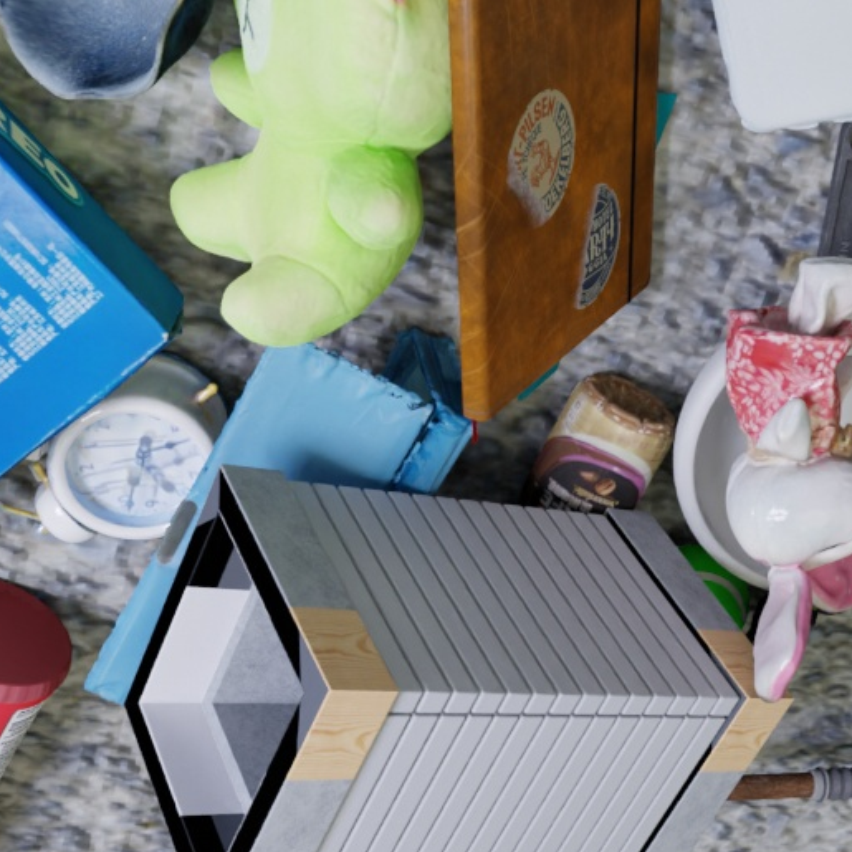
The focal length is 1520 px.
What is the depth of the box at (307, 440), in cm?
76.6
